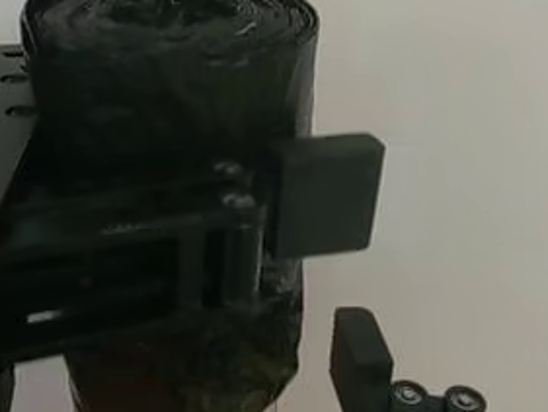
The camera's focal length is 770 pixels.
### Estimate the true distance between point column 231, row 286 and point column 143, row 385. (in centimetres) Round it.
4

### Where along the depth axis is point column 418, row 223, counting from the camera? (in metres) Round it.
0.24

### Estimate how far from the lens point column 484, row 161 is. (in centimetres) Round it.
23

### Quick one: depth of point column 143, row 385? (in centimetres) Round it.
14

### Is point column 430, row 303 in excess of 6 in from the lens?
yes

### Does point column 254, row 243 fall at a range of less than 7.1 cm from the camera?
no

